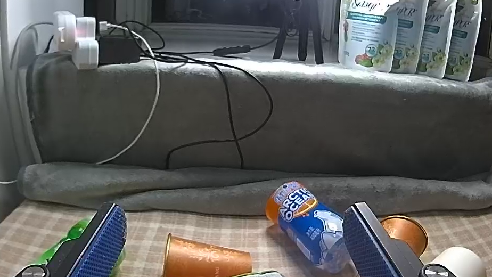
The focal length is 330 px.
- How wide does the hand have to open to take the labelled bottle near (293,208)? No need to be exact. Write numbers in words.
- six centimetres
- Which one is less deep in the scene, the white cup near (458,261) or the labelled bottle near (293,208)?
- the white cup
